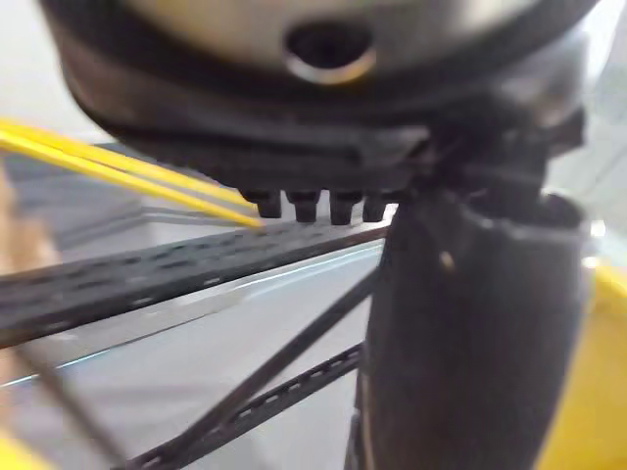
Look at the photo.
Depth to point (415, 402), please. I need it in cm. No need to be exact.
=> Its depth is about 6 cm.
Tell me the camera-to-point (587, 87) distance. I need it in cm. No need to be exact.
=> That's 5 cm.
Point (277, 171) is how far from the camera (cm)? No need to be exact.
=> Point (277, 171) sits about 6 cm away.
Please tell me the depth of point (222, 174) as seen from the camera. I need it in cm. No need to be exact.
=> Roughly 6 cm from the viewpoint.
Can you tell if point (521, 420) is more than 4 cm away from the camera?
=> Yes.
